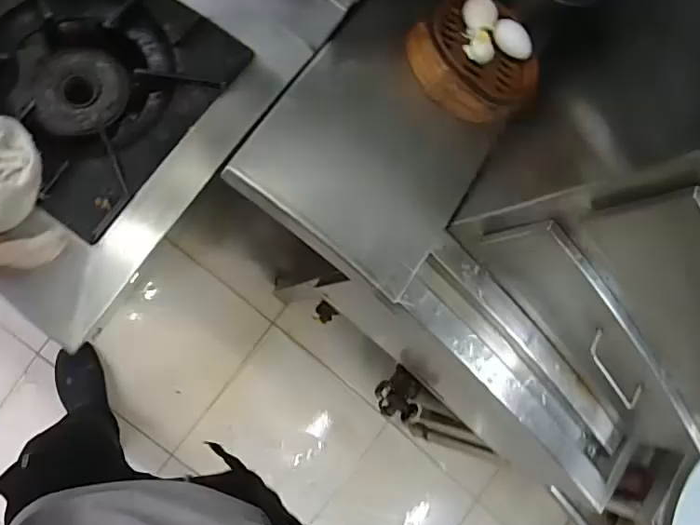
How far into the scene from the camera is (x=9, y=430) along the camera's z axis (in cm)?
108.4

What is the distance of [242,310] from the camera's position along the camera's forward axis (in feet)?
4.387

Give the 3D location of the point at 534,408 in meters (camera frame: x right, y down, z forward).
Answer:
(0.251, 0.175, 0.712)

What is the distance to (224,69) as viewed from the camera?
0.632 meters

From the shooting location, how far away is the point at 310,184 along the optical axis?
0.602 m

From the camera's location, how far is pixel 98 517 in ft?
1.285

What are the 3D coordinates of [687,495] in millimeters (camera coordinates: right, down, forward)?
(545, 298, 710)

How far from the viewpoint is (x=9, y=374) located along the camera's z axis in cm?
112.6

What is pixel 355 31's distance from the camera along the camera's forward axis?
0.641 m

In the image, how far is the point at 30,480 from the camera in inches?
19.43

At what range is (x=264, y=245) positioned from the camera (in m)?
1.333

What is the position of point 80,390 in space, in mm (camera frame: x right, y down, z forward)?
(-593, 278, 1138)
